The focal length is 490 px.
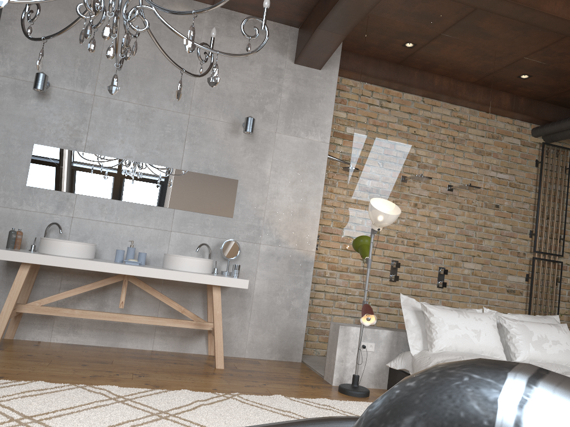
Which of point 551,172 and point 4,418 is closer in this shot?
point 4,418

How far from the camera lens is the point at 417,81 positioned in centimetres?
471

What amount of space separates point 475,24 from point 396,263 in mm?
2328

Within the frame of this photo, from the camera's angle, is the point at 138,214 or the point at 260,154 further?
the point at 260,154

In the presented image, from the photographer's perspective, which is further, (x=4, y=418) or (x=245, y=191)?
(x=245, y=191)

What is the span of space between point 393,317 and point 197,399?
6.78 feet

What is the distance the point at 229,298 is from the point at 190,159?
4.51ft

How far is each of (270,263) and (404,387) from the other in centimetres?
445

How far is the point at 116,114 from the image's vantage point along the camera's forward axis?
455 cm

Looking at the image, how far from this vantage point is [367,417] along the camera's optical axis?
44 cm

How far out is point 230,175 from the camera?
189 inches

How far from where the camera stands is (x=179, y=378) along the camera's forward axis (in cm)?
367

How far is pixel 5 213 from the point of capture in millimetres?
4254

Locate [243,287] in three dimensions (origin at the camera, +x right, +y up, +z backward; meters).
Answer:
(-0.35, -0.63, -4.20)

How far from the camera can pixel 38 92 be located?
438cm

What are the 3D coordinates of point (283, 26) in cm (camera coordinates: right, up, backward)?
(-1, 192, -505)

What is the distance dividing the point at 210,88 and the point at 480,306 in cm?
336

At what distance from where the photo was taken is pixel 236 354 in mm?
4722

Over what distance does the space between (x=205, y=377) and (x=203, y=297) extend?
1.01 metres

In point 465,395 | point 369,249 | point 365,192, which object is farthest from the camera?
point 365,192

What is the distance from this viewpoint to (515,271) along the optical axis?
16.0ft

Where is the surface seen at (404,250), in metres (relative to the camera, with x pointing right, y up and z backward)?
(1.11, -0.34, -4.57)

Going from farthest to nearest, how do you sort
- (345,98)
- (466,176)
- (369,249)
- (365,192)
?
(345,98)
(466,176)
(365,192)
(369,249)
